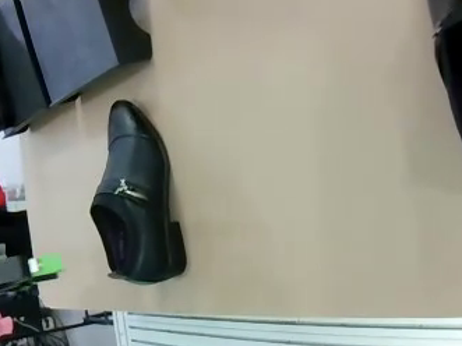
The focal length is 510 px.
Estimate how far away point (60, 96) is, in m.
0.792
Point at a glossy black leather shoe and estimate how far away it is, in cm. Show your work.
Location: (141, 239)
Edges: (94, 199), (168, 186)
Apparent size = sqrt((168 - 94)^2 + (199 - 186)^2) = 75 px
True size: about 10.2 cm
Distance from the camera = focal length * true size / apparent size = 510 * 10.2 / 75 = 69.4 cm
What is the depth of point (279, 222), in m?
0.570
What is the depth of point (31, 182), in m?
1.051
